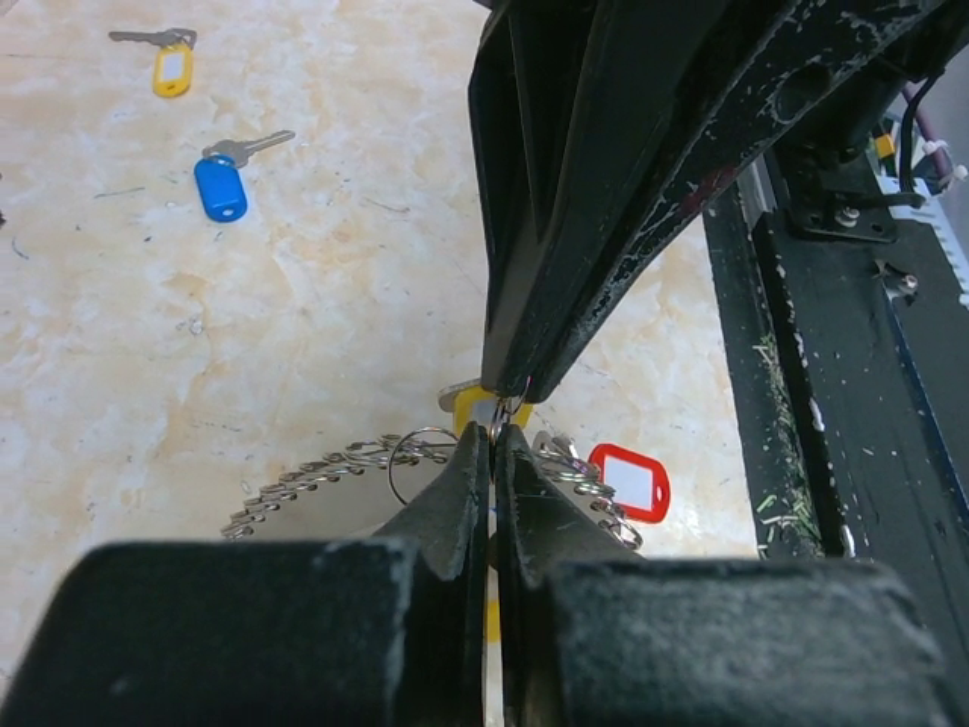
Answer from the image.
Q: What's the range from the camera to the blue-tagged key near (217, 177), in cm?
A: Depth: 32.0 centimeters.
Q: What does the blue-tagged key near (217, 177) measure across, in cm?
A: 2.2 centimeters wide.
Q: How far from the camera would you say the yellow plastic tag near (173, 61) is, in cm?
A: About 37.4 centimeters.
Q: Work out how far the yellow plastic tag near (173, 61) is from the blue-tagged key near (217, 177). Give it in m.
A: It comes to 0.120 meters.
